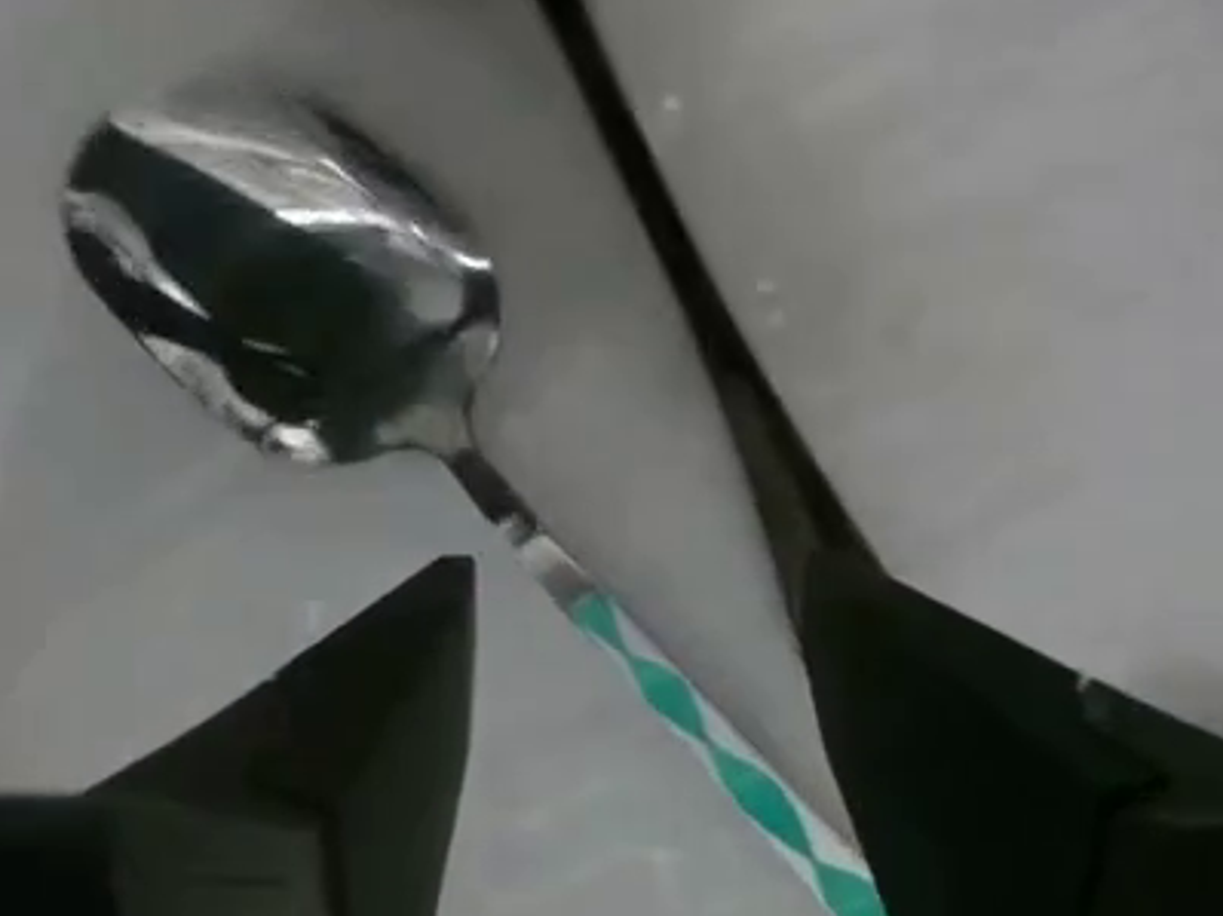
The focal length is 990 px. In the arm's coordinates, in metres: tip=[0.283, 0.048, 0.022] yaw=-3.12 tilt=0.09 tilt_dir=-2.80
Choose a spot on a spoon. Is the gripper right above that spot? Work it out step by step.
Spoon: pixel (274, 258)
Going straight down, the gripper lands at: (608, 493)
Error right in the image: about -0.039 m
Error up in the image: about 0.035 m
Image right, in the arm's axes = (cos(yaw), sin(yaw)) = (cos(-3.12), sin(-3.12)) = (-1.000, -0.022)
Image up, in the arm's axes = (-sin(yaw), cos(yaw)) = (0.022, -1.000)
Move = error right * image right + error up * image up = -0.039 * (-1.000, -0.022) + 0.035 * (0.022, -1.000) = (0.040, -0.034) m
New position = tip + move = (0.283, 0.048) + (0.040, -0.034) = (0.323, 0.014) m
Length of the move = sqrt(0.040^2 + (-0.034)^2) = 0.052 m
Lined up (within 0.02 m)? 0.052 >= 0.02, so no
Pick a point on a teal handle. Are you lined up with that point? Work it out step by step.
Teal handle: pixel (813, 847)
Going straight down, the gripper lands at: (608, 493)
Error right in the image: about 0.034 m
Error up in the image: about -0.061 m
Image right, in the arm's axes = (cos(yaw), sin(yaw)) = (cos(-3.12), sin(-3.12)) = (-1.000, -0.022)
Image up, in the arm's axes = (-sin(yaw), cos(yaw)) = (0.022, -1.000)
Move = error right * image right + error up * image up = 0.034 * (-1.000, -0.022) + (-0.061) * (0.022, -1.000) = (-0.035, 0.060) m
New position = tip + move = (0.283, 0.048) + (-0.035, 0.060) = (0.248, 0.108) m
Length of the move = sqrt((-0.035)^2 + 0.060^2) = 0.069 m
Lined up (within 0.02 m)? 0.069 >= 0.02, so no
